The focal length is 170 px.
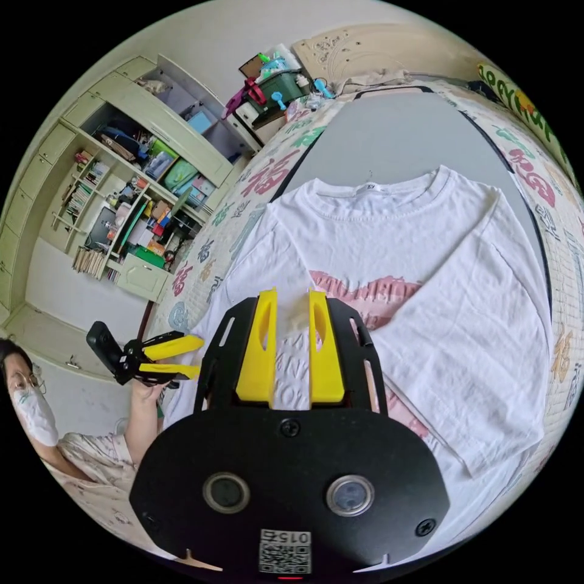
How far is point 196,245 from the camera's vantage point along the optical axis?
0.635 metres

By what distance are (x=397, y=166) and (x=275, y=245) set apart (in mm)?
293

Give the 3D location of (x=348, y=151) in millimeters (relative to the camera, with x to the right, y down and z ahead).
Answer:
(142, -377, 334)

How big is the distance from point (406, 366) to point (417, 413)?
0.053 meters

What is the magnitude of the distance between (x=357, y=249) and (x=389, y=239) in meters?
0.048

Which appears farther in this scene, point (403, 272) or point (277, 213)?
point (277, 213)

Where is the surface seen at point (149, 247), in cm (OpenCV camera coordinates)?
(-212.1, -76.6, 198.1)

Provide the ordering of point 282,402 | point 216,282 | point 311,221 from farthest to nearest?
point 216,282 → point 311,221 → point 282,402

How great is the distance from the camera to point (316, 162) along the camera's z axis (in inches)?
15.11

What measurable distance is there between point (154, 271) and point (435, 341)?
2.808 metres

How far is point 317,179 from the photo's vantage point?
32.5cm

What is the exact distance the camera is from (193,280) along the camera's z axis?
512 millimetres

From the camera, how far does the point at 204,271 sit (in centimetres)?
48.6

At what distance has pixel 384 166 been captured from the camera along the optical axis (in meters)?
0.257

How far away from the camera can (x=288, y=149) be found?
56.3 cm

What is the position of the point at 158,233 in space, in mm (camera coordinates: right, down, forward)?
(-2031, -995, 2051)

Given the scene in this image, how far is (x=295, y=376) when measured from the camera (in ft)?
0.704

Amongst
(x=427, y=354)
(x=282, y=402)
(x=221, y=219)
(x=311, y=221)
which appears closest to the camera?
(x=427, y=354)

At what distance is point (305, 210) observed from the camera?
0.313 metres

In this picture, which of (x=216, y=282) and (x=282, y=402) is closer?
(x=282, y=402)

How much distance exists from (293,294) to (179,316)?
0.436 m

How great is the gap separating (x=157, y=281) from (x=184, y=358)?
2.388 m

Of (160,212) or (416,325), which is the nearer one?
(416,325)
